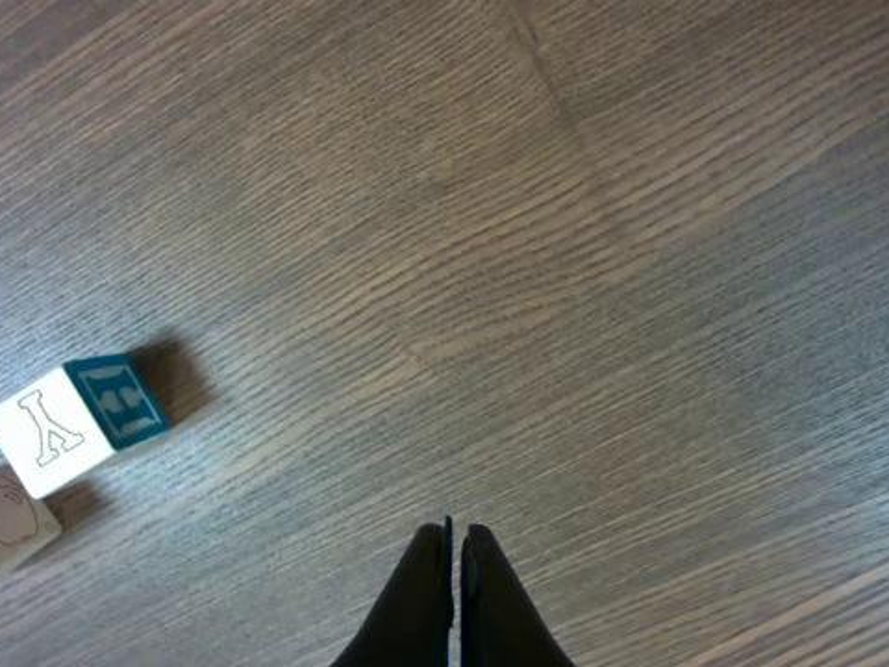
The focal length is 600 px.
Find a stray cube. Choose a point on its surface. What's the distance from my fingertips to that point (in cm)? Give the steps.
Where the fingertips would meet: at (454, 552), depth ≈ 9.5 cm
Stray cube: at (84, 414), depth ≈ 16.7 cm
Ahead = object depth - fingertip depth = 16.7 - 9.5 = 7.2 cm
Right of the fingertips ≈ -10.4 cm
Down from the fingertips ≈ -1.2 cm
Straight-line distance = sqrt(ahead^2 + right^2 + down^2) = sqrt(7.2^2 + (-10.4)^2 + (-1.2)^2) = 12.7 cm
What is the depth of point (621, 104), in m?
0.178
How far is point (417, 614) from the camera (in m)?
0.065
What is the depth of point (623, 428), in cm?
18.7
